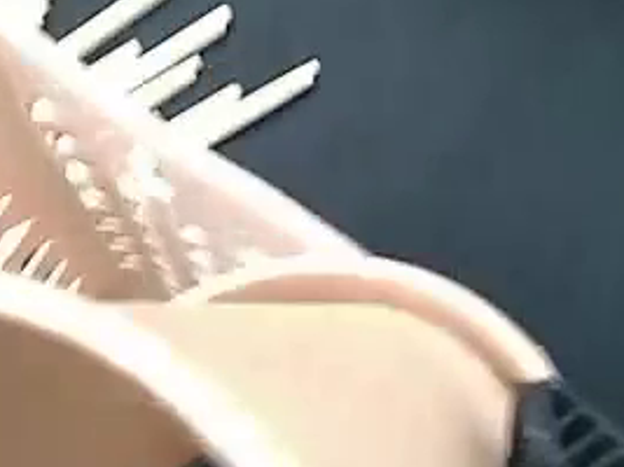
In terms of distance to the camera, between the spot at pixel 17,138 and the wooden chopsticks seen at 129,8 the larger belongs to the wooden chopsticks seen at 129,8.
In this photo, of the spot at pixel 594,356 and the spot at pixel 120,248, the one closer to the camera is the spot at pixel 120,248.
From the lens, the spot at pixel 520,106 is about 34 centimeters away.
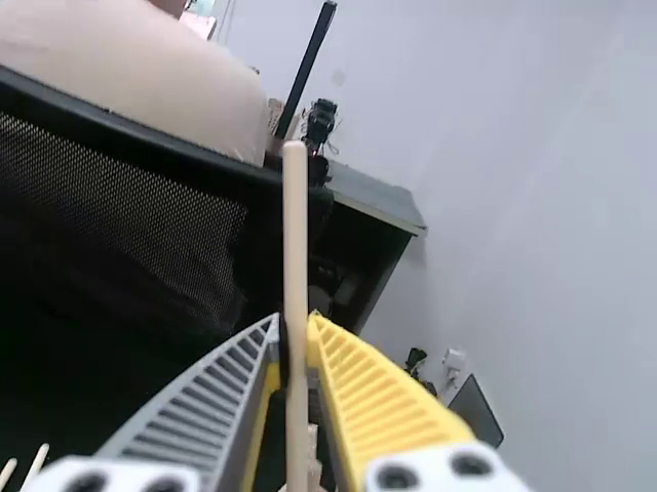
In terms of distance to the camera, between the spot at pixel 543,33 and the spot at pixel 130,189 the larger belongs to the spot at pixel 543,33.
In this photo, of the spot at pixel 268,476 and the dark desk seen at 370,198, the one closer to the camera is the spot at pixel 268,476.
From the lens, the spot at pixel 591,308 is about 112 centimeters away.
